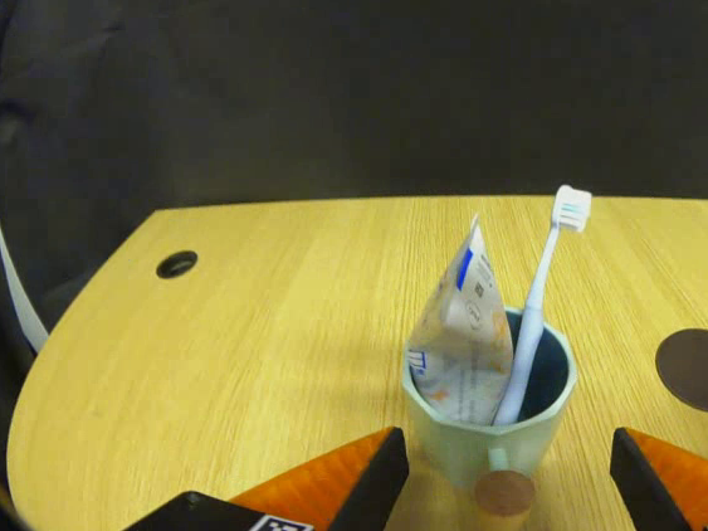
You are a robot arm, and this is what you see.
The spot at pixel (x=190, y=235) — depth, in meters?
I'd estimate 0.548 meters.

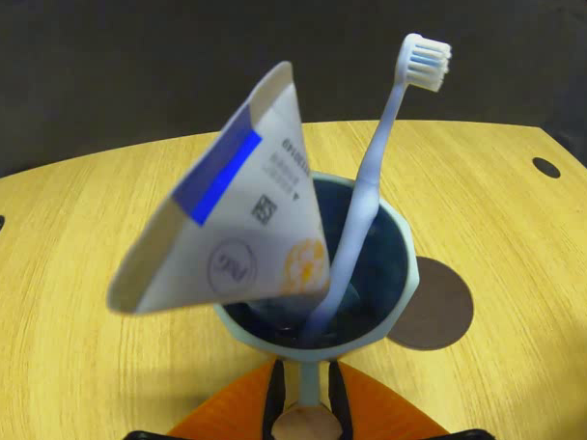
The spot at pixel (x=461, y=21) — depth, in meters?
I'd estimate 0.272 meters.

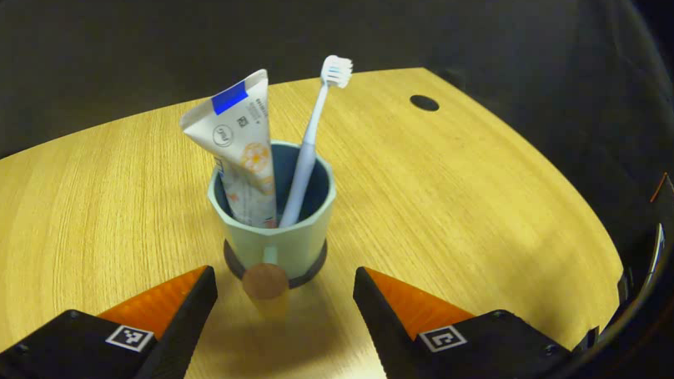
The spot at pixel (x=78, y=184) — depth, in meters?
I'd estimate 0.241 meters.

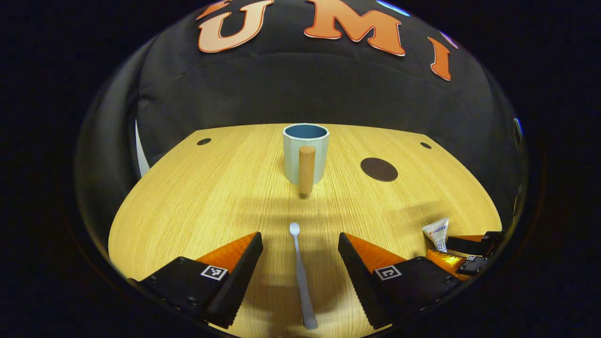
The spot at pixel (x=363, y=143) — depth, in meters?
I'd estimate 0.425 meters.

